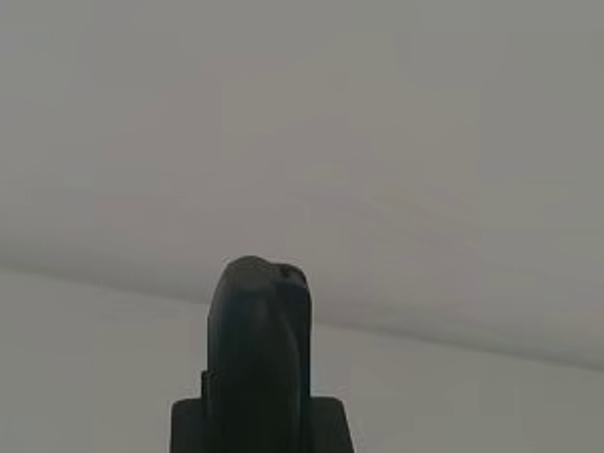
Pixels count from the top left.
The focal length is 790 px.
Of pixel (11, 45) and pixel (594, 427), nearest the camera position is pixel (594, 427).
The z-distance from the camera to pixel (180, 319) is 54.3 centimetres.
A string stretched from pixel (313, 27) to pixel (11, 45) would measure 21.8 centimetres.
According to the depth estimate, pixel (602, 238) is 52.0 centimetres from the camera.
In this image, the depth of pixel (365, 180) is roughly 53.7 centimetres.
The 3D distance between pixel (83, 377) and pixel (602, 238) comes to 33.6 centimetres.
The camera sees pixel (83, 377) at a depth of 46.4 centimetres.
